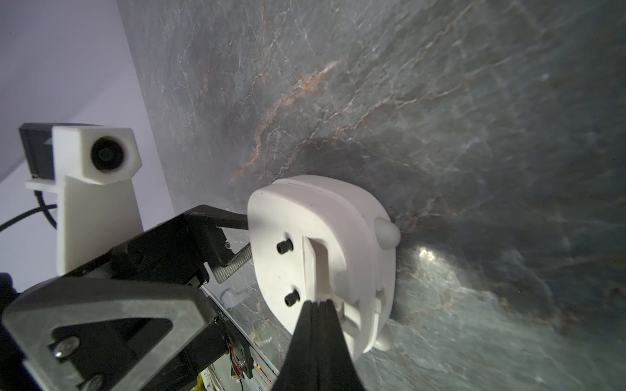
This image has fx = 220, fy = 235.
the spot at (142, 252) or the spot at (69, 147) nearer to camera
Measured from the camera, the closer of the spot at (142, 252) and the spot at (69, 147) is the spot at (69, 147).
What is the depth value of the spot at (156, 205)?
Seen from the camera, the spot at (156, 205) lies at a depth of 563 mm.
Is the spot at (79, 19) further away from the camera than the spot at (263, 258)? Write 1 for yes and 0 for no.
1
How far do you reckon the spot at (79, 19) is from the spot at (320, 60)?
distance from the spot at (79, 19) to the spot at (320, 60) is roughly 690 mm
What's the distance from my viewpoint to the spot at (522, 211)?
From the viewpoint of this photo, the spot at (522, 211) is 76 mm away.
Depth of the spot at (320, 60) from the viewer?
From the viewpoint of this photo, the spot at (320, 60) is 123 mm away.
